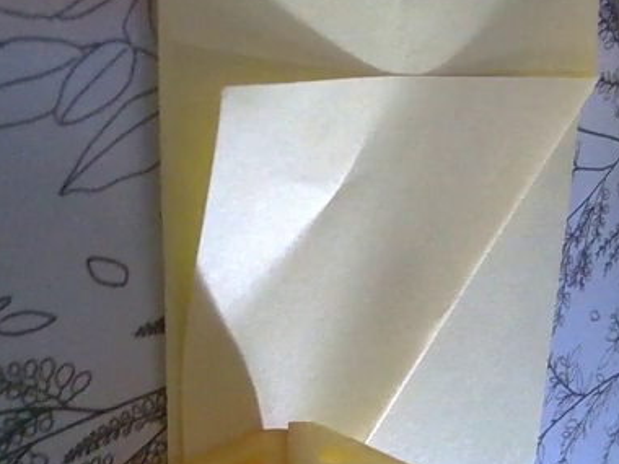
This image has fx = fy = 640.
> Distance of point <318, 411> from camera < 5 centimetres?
nope
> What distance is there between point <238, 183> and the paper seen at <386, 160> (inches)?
1.1 inches
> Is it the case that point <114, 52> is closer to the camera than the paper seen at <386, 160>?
yep
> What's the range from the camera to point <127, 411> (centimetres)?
7.6 centimetres
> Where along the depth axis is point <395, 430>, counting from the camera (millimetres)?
113 millimetres
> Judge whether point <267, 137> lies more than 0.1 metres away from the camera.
nope
